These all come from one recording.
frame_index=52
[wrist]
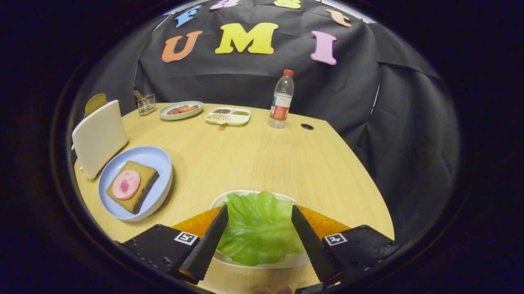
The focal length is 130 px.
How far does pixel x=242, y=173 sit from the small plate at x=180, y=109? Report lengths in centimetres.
49.5 centimeters
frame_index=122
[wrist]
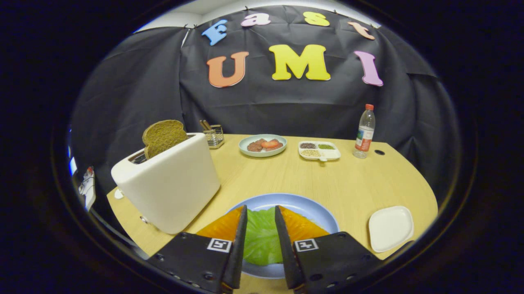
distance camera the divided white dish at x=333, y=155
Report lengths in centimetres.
44.7 centimeters
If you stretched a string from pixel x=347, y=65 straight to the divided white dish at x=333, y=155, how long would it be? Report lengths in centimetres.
68.4 centimeters
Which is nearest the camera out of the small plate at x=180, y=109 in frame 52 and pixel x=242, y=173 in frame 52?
Pixel x=242, y=173 in frame 52
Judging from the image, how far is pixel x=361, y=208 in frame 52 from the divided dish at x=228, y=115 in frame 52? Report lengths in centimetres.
53.0 centimeters
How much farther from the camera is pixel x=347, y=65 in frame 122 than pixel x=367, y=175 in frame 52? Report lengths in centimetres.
24.4 centimeters
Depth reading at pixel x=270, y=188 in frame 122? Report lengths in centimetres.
32.8 centimeters
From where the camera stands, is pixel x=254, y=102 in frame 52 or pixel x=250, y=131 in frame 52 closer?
Pixel x=250, y=131 in frame 52
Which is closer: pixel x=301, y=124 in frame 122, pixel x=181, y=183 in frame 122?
Pixel x=181, y=183 in frame 122
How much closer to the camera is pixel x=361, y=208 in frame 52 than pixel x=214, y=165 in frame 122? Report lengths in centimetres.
28.4 centimeters
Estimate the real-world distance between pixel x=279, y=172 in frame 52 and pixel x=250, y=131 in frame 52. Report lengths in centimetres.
20.9 centimeters
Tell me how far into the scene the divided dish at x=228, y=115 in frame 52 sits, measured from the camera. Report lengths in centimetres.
47.7 centimeters
